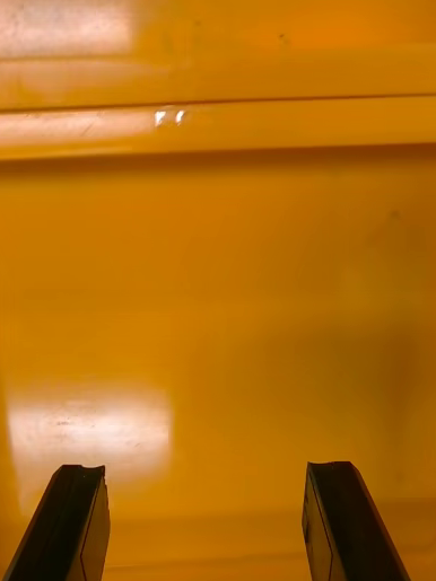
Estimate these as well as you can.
Depth reading at the spot at x=236, y=239 (centimetres)? Digits only. -> 22.5
Compute the depth of the spot at x=115, y=376 in camera coordinates. (Unit: centimetres) Digits only. -> 25.0
So how far away from us is the spot at x=420, y=75 in this picture (centimetres)? Digits only. -> 14.3
Depth reading at the spot at x=121, y=113 (centimetres)? Digits only. -> 14.3
Which of these two is further from the camera: the spot at x=122, y=182, the spot at x=89, y=142? -> spot at x=122, y=182
I need to know if the spot at x=50, y=270 is closer than 30 cm to the camera. -> yes
